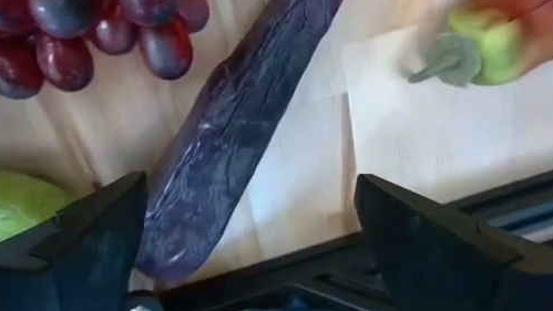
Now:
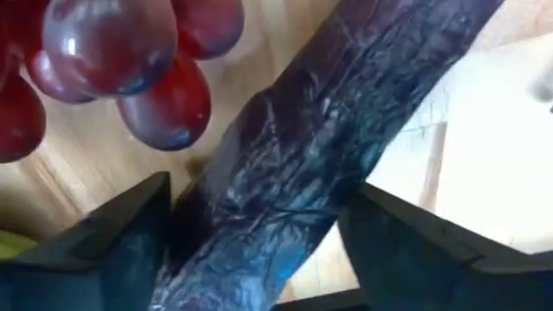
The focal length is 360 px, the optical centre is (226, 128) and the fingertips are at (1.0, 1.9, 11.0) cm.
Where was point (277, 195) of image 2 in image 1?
[235, 109]
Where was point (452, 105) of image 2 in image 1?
[348, 79]
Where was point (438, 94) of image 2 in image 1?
[336, 70]
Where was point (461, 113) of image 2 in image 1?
[354, 84]
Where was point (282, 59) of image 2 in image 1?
[233, 42]
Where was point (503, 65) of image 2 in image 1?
[371, 51]
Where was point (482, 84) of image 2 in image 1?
[362, 64]
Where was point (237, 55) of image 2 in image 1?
[206, 44]
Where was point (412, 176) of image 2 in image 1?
[333, 135]
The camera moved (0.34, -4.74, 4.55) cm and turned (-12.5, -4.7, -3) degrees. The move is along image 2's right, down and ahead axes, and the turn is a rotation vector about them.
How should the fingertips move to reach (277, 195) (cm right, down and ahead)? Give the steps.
Same point in image 1: (235, 109)
Lens distortion: small
Corrected for the turn = (235, 109) rotated by (12.5, 4.7, 3) degrees = (269, 29)
Shift in y = 29 − 195 = -166 px
Pixels from centre = 29 − 128 = -99 px
Depth = (focal length × move down − pixels from centre × move ahead) ÷ shift = (360 × (-4.74) − (-99) × 4.55) ÷ (-166) = (-1706.4 − (-450.45)) ÷ (-166) = -1255.95 ÷ (-166) = 7.6 cm
Right of the camera = (x − centre x) × depth ÷ focal length = (277 − 226) × 7.6 ÷ 360 = 1.1 cm
Down from the camera = (y − centre y) × depth ÷ focal length = (195 − 128) × 7.6 ÷ 360 = 1.4 cm
From the fingertips = (right, down, depth) − fingertips = (1.1, 1.4, 7.6) − (1.0, 1.9, 11.0) = (0.1, -0.5, -3.4) cm
Between the fingers? maybe
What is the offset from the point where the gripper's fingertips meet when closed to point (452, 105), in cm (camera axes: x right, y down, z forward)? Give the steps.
Same point in image 1: (348, 79)
Lens distortion: small
Corrected for the turn = (348, 79) rotated by (12.5, 4.7, 3) degrees = (395, 0)
Shift in y = 0 − 105 = -105 px
Pixels from centre = 0 − 128 = -128 px
Depth = (focal length × move down − pixels from centre × move ahead) ÷ shift = (360 × (-4.74) − (-128) × 4.55) ÷ (-105) = (-1706.4 − (-582.4)) ÷ (-105) = -1124 ÷ (-105) = 10.7 cm
Right of the camera = (x − centre x) × depth ÷ focal length = (452 − 226) × 10.7 ÷ 360 = 6.7 cm
Down from the camera = (y − centre y) × depth ÷ focal length = (105 − 128) × 10.7 ÷ 360 = -0.7 cm
From the fingertips = (right, down, depth) − fingertips = (6.7, -0.7, 10.7) − (1.0, 1.9, 11.0) = (5.7, -2.6, -0.3) cm
Between the fingers? no
